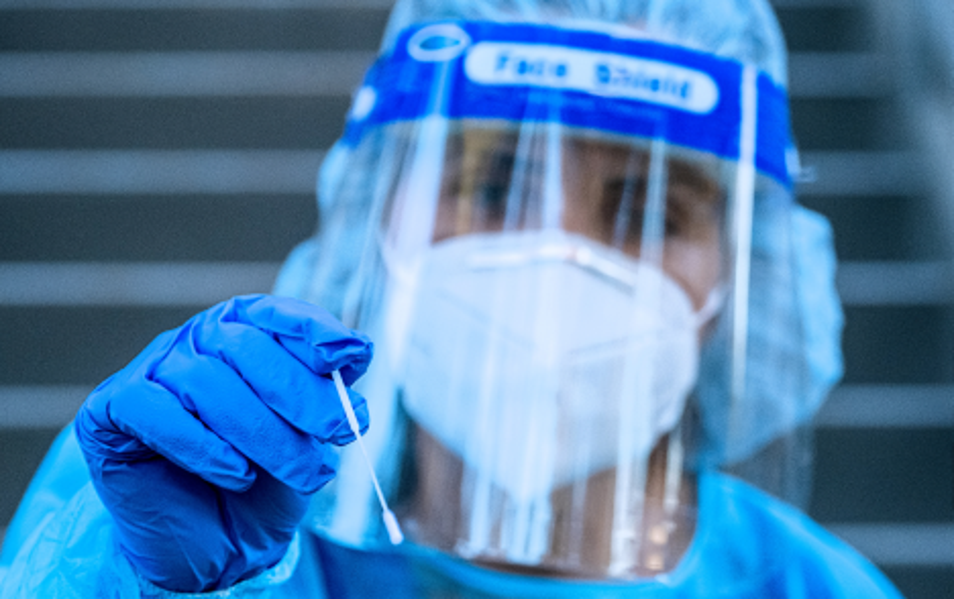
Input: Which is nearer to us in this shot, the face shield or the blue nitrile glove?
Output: blue nitrile glove
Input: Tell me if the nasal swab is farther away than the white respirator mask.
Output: No.
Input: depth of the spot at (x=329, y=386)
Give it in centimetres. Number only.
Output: 43.9
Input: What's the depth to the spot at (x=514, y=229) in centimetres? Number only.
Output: 57.1
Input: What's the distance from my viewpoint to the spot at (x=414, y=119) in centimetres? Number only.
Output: 57.4
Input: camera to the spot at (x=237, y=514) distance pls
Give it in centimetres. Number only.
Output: 47.1
